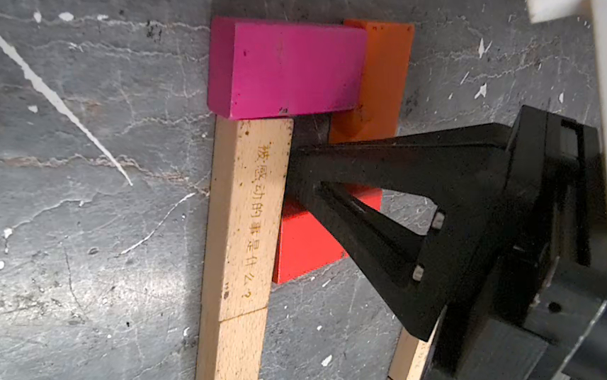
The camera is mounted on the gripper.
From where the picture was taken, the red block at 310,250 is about 8 in away.
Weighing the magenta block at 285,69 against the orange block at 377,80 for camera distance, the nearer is the magenta block.
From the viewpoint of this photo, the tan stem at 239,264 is 7 in away.
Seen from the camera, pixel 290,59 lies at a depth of 6 in.
